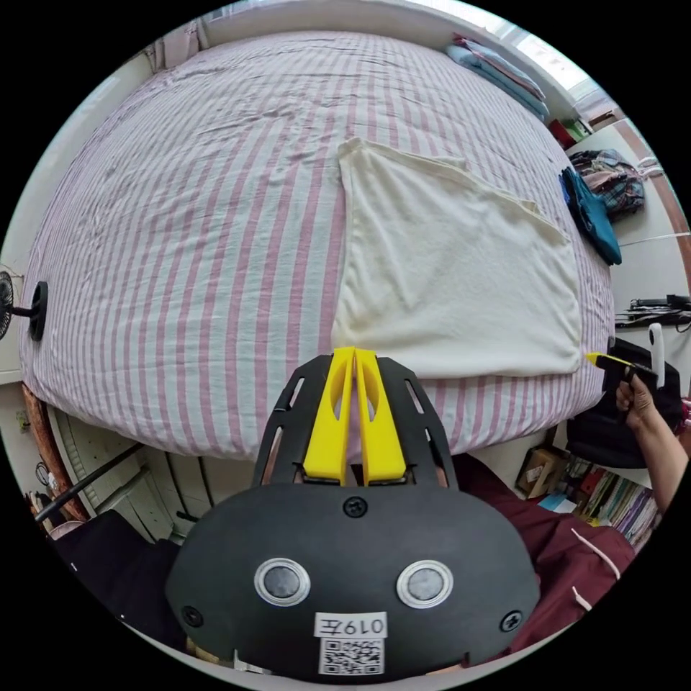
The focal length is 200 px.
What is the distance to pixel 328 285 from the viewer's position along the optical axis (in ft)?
0.716

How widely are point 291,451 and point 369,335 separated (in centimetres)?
15.7

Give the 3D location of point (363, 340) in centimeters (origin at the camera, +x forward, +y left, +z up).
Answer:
(20.6, -1.7, 1.0)

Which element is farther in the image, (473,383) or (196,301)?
(473,383)

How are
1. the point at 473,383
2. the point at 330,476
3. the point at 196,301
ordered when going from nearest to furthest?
the point at 330,476, the point at 196,301, the point at 473,383

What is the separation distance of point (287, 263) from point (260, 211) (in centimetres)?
8.6

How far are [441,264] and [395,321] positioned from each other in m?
0.099

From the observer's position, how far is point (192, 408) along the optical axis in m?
0.196

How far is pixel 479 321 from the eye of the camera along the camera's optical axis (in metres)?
0.235

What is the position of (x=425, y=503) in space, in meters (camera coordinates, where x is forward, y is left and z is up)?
(0.045, -0.022, -0.044)

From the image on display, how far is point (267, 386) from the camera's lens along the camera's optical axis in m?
0.212

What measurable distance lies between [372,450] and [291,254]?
21.8cm

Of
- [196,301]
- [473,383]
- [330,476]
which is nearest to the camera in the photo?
[330,476]

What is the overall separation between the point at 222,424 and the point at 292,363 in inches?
4.60

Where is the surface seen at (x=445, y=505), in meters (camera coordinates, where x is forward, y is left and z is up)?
(0.044, -0.028, -0.045)

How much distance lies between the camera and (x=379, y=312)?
210 millimetres

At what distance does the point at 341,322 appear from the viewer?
0.196 metres

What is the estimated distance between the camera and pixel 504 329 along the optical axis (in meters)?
0.242

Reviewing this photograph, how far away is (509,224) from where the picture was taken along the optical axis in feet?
0.780

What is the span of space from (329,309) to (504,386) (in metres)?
0.272

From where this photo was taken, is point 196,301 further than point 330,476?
Yes

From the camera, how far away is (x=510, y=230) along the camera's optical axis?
0.238 meters
